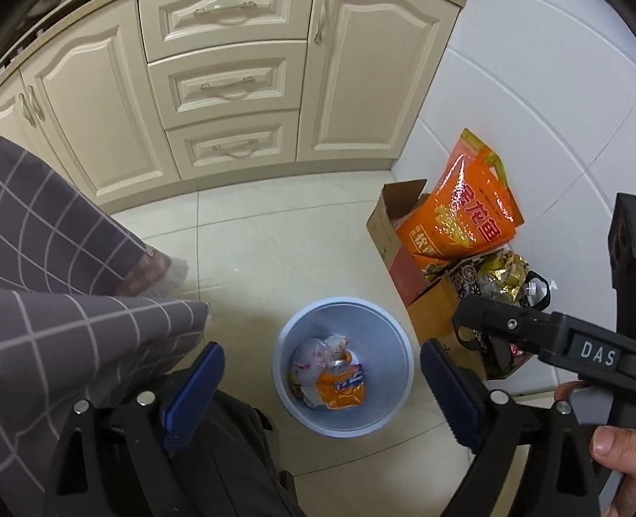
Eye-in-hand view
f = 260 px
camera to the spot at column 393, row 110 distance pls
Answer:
The spot at column 393, row 110 sits about 0.745 meters away.
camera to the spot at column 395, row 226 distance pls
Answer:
The spot at column 395, row 226 sits about 0.819 meters away.
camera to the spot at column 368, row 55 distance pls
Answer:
The spot at column 368, row 55 sits about 0.548 meters away.
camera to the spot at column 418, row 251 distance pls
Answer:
The spot at column 418, row 251 sits about 0.690 meters away.
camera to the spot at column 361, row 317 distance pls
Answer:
The spot at column 361, row 317 sits about 0.502 meters away.
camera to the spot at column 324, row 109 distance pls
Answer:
The spot at column 324, row 109 sits about 0.701 meters away.
